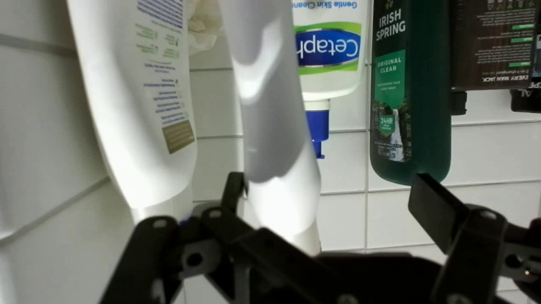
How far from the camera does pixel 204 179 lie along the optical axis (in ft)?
1.174

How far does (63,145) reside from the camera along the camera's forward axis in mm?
158

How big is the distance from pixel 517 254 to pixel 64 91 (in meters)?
0.212

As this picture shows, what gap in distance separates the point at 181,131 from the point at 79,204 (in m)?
0.073

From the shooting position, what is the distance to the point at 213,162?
1.164ft

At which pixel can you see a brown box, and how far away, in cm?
(492, 47), 27.9 cm

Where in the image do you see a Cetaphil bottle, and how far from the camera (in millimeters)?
(327, 47), 278 millimeters

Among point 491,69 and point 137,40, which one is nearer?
point 137,40

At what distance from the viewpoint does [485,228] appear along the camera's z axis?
10.6cm

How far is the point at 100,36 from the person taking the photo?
149 mm

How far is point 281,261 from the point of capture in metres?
0.084

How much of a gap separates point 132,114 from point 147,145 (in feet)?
0.061

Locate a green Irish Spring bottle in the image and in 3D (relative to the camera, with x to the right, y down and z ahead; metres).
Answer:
[410, 93], at (0.123, -0.052, 0.274)

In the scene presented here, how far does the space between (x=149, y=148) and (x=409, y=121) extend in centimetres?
21.9

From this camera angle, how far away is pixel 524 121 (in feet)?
1.181

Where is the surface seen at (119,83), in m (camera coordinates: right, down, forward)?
(-0.076, -0.034, 0.155)

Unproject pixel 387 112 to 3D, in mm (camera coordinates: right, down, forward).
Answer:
(113, -38, 301)

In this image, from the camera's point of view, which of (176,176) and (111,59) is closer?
(111,59)

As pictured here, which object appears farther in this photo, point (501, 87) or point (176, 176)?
point (501, 87)

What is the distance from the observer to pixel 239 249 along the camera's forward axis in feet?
0.300
